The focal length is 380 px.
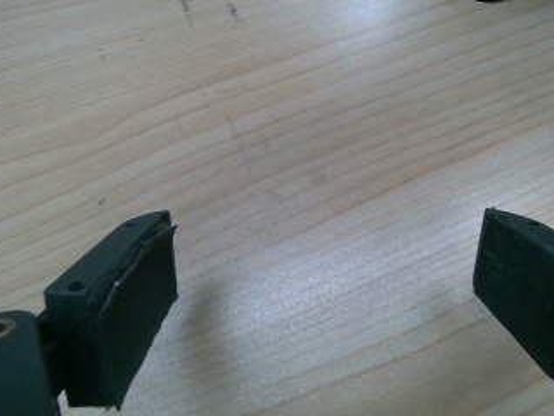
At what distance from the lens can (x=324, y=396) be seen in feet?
0.335

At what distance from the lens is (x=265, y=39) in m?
0.170

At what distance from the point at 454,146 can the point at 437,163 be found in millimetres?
11

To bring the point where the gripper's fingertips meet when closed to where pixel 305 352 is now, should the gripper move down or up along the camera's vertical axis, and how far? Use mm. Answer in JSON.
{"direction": "down", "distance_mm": 34}

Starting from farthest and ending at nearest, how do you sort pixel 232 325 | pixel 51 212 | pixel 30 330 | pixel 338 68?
pixel 338 68 > pixel 51 212 > pixel 232 325 > pixel 30 330

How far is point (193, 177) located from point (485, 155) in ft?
0.351

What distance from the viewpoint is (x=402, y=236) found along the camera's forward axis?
0.401 ft

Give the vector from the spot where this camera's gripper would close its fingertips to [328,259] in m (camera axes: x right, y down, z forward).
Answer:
(0.004, 0.009, 0.007)

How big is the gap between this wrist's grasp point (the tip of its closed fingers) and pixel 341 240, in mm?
14

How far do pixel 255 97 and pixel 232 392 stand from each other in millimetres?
108

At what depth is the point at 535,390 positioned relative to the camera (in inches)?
3.89

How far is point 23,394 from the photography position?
50 mm

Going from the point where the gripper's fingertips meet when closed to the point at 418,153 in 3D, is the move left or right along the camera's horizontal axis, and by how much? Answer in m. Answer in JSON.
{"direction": "right", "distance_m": 0.040}

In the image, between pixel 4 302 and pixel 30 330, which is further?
pixel 4 302

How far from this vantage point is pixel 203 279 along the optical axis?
120mm

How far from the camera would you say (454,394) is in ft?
0.327

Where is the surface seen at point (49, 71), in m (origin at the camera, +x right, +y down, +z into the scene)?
(-0.101, -0.061, 0.169)

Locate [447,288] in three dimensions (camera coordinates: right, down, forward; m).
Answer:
(0.052, 0.025, 0.113)

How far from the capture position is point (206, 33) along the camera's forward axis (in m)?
0.174

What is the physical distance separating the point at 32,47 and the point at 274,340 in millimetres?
174

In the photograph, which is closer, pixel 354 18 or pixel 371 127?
pixel 371 127

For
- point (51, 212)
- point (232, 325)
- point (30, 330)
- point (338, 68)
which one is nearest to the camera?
point (30, 330)

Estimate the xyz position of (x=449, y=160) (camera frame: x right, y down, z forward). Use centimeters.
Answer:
(6.3, -1.7, 13.5)

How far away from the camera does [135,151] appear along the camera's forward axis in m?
0.145

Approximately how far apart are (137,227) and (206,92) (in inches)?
3.53

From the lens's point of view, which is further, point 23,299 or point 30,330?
point 23,299

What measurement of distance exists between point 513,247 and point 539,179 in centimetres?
7.5
